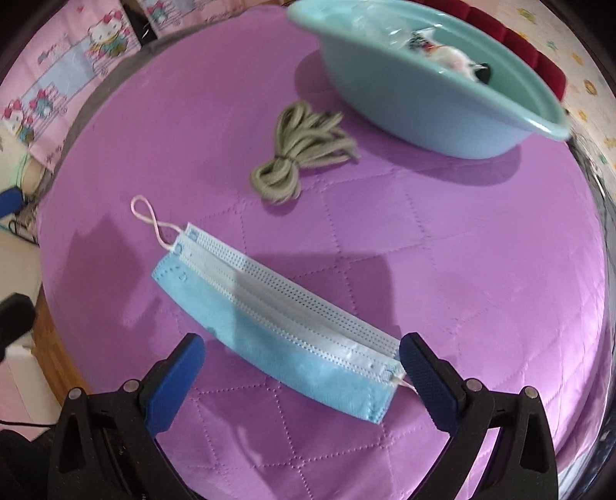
| 3D distance between the surface at (162, 271) and the surface at (166, 444) (meters) | 0.133 |
| the surface at (208, 87) distance from viewpoint (meters) | 0.199 |
| the surface at (166, 444) distance to camera (meters) | 0.119 |
| the surface at (424, 269) distance to camera (meters) | 0.141 |
| measured depth of the surface at (225, 444) (meters) | 0.120 |
| lens-to-surface at (334, 154) distance (meters) | 0.157 |
| 3D dist the surface at (225, 444) to the surface at (334, 154) (meters) | 0.219 |
